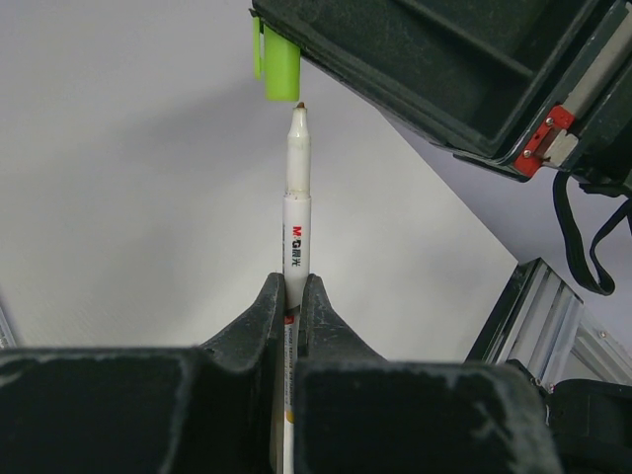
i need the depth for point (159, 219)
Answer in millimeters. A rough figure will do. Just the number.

356

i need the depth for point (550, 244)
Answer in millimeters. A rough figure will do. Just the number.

570

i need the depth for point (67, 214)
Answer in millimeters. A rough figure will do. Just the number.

323

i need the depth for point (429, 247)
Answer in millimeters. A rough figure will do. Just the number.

495

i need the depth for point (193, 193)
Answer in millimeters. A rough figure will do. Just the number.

383

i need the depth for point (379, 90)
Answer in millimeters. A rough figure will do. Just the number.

119

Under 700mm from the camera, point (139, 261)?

Yes

